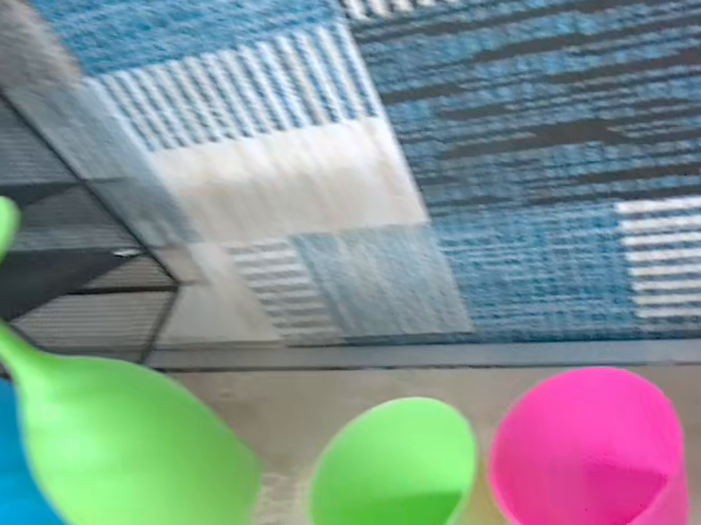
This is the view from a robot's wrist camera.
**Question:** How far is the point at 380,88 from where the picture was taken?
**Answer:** The camera is 50.0 centimeters from the point at 380,88.

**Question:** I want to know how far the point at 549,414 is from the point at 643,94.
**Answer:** It's about 20.3 centimeters.

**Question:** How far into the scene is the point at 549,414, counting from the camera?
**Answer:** About 32.9 centimeters.

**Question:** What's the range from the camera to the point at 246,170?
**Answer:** I'd say 59.9 centimeters.

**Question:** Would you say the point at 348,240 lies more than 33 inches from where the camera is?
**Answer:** No.

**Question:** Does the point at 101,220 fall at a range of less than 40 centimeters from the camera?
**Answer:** No.

